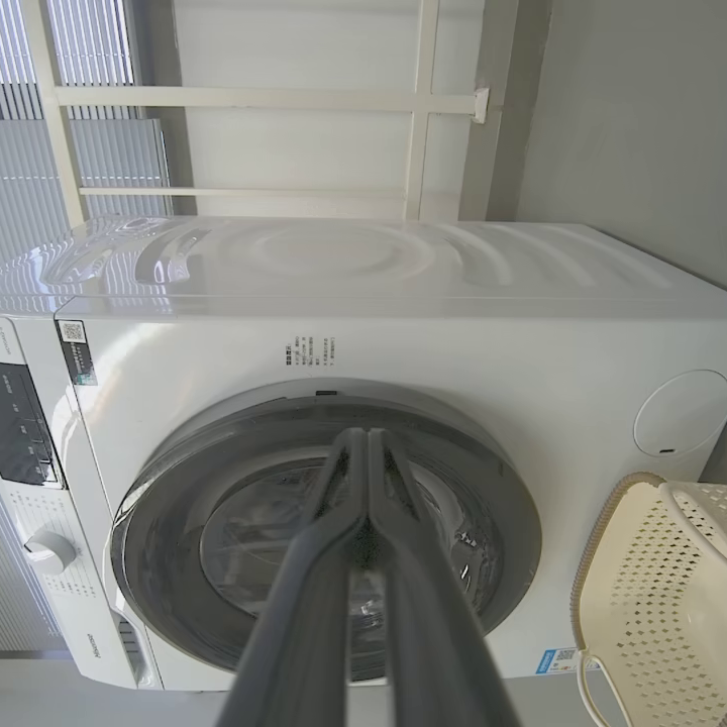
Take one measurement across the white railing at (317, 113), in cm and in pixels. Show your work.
Actual size: about 93.4 cm
Edges: (43, 113), (485, 113)
Size in the image = 485 - 43 = 442 px
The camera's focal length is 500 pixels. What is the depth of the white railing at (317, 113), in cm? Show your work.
Distance = focal length * actual size / size in the image = 500 * 93.4 / 442 = 105.7 cm
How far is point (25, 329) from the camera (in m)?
0.431
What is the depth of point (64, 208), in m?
1.201
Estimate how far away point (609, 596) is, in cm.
61.1
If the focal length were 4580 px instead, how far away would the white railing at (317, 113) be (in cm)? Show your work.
Distance = focal length * actual size / size in the image = 4580 * 93.4 / 442 = 967.8 cm
